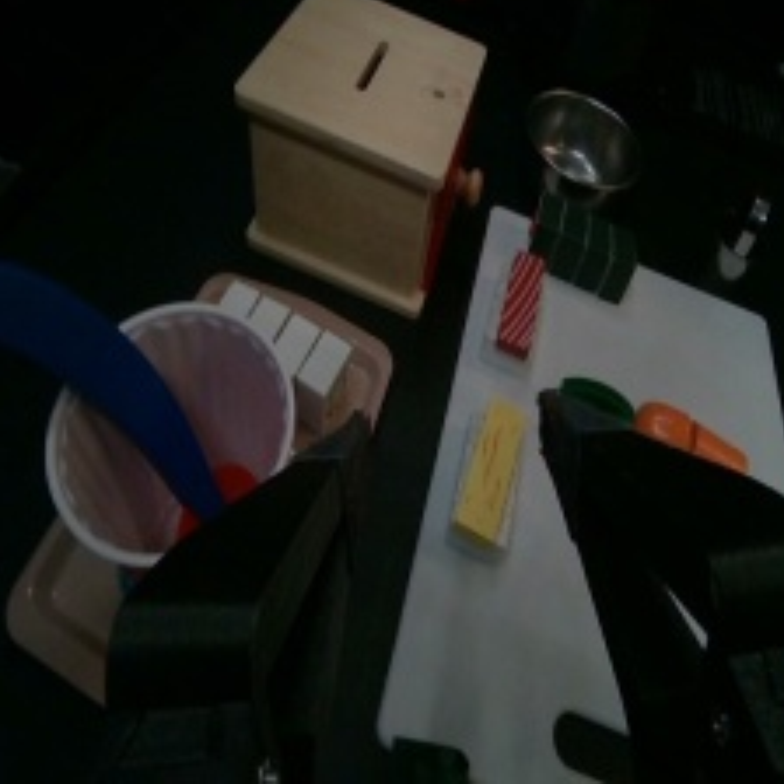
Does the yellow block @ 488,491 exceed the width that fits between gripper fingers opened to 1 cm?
yes

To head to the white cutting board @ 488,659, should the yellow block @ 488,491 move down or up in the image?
down

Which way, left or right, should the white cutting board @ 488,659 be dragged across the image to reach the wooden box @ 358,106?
left

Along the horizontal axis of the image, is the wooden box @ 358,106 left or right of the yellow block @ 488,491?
left

